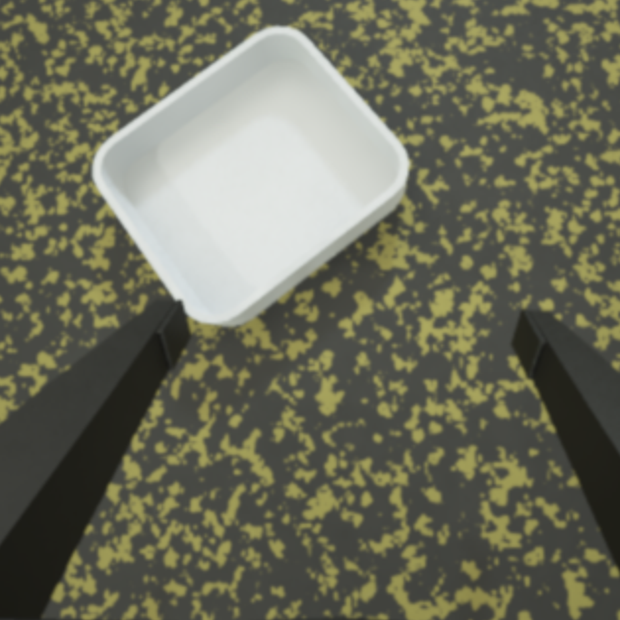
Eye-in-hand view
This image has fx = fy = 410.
- depth reading for the surface at [67, 91] (cm): 20.4
- depth reading for the surface at [315, 4] (cm): 18.7
- depth reading for the tray at [250, 176] (cm): 18.0
- depth reading for the surface at [16, 239] (cm): 19.9
